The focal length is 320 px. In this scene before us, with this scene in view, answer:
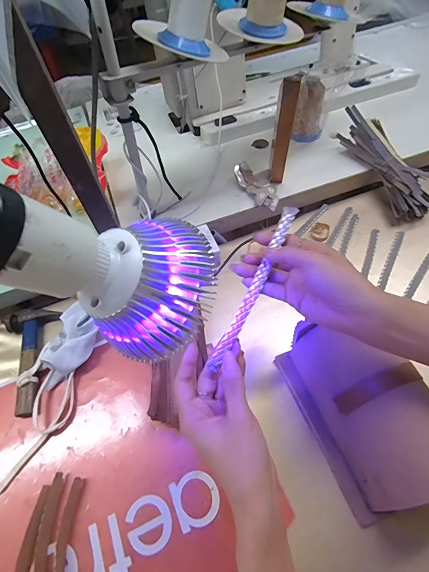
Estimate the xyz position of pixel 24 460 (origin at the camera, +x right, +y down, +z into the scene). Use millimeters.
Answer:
(-245, 226, 409)

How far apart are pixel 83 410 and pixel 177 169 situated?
1.556 ft

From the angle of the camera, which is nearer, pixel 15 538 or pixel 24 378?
pixel 15 538

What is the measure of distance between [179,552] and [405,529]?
0.248 metres

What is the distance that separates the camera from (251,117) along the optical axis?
27.86 inches

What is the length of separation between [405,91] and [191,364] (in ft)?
2.773

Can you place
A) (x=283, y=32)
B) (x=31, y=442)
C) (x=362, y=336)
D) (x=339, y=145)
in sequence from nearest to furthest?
(x=362, y=336)
(x=31, y=442)
(x=283, y=32)
(x=339, y=145)

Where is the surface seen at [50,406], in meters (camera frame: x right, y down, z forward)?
(-0.228, 0.168, 0.439)

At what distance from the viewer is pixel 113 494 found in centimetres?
38.2

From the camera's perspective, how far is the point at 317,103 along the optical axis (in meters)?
0.601

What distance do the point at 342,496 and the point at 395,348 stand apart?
211 mm

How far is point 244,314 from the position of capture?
314 millimetres

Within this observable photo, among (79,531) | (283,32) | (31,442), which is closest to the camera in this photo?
(79,531)

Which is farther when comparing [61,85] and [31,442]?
[61,85]

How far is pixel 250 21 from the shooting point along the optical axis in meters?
0.451

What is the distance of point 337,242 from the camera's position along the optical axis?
0.567 metres

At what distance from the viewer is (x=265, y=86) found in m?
0.771

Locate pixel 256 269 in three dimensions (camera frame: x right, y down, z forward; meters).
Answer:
(0.044, -0.017, 0.331)

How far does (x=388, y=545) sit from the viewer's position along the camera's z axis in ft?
1.122

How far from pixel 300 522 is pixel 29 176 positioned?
2.280 ft

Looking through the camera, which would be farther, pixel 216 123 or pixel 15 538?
pixel 216 123

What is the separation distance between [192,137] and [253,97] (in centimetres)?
17.9

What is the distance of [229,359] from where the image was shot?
290 millimetres
